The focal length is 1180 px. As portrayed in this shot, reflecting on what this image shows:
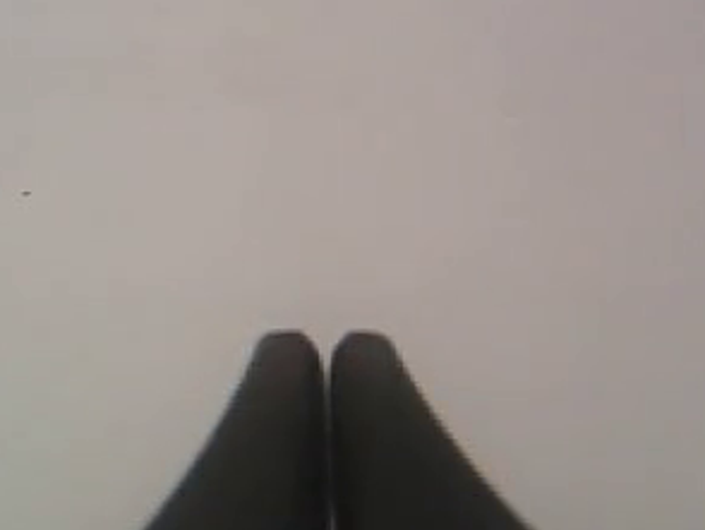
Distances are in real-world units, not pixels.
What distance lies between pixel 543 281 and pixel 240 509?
314 mm

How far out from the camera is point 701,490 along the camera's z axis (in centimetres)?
33.7

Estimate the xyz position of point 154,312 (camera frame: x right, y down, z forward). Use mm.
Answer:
(-61, 15, 365)

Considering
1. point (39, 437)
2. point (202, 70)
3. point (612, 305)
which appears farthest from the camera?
point (202, 70)

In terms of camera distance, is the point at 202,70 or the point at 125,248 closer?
the point at 125,248

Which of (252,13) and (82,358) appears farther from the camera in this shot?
(252,13)

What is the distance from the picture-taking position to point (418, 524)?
0.276 ft

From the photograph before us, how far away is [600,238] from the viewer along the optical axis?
16.20 inches

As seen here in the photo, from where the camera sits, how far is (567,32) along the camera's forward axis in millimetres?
513

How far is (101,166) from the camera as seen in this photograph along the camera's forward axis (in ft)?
1.358

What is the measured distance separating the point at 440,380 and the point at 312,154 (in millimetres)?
112

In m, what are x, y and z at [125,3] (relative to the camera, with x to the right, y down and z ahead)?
(-0.097, -0.112, 0.496)

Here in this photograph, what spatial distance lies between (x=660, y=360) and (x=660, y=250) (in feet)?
0.173

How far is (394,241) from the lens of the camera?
400 mm

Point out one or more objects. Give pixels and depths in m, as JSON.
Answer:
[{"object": "table", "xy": [133, 22], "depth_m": 0.485}]

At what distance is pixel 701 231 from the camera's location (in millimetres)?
420

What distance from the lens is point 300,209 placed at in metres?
0.408

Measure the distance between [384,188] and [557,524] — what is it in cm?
14.1
